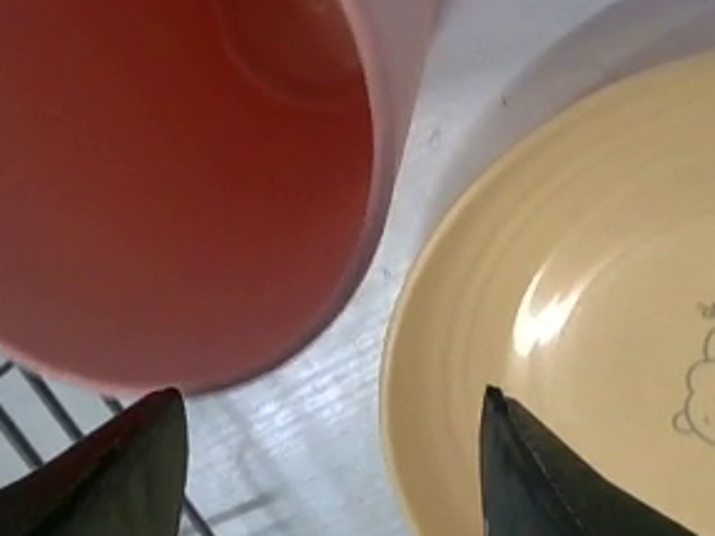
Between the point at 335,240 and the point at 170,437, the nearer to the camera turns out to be the point at 170,437.
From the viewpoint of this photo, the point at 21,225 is 16.9 centimeters away.
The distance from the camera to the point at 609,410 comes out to 27.4 centimeters.
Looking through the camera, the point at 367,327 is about 28.3 centimeters away.
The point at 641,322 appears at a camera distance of 26.1 centimeters.
